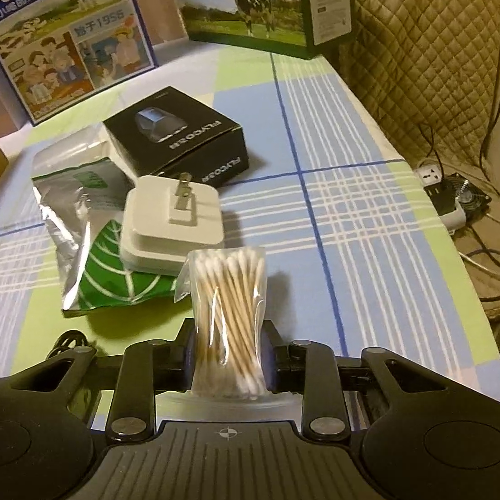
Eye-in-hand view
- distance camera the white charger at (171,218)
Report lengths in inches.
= 7.6
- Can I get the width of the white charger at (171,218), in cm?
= 6.1
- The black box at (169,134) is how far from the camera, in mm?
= 254
